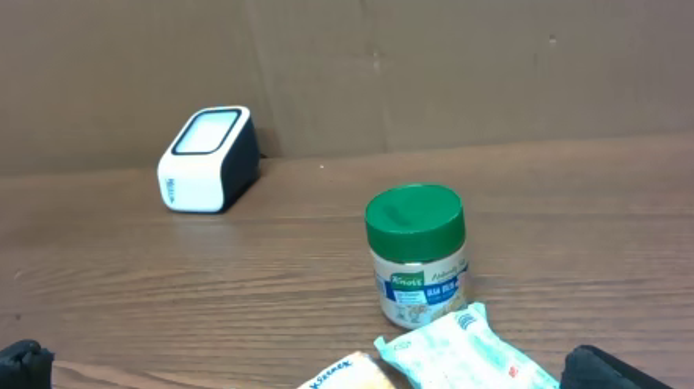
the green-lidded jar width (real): 6 centimeters.
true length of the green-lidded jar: 9 centimeters.
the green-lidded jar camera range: 32 centimeters.
